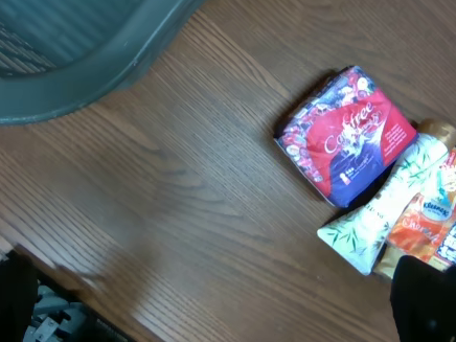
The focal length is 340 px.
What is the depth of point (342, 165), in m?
0.379
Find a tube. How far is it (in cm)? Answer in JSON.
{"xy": [355, 233], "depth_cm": 40.9}
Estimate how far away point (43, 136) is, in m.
0.403
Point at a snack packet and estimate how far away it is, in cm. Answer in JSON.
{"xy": [347, 133], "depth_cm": 38.3}
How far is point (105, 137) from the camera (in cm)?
41.1
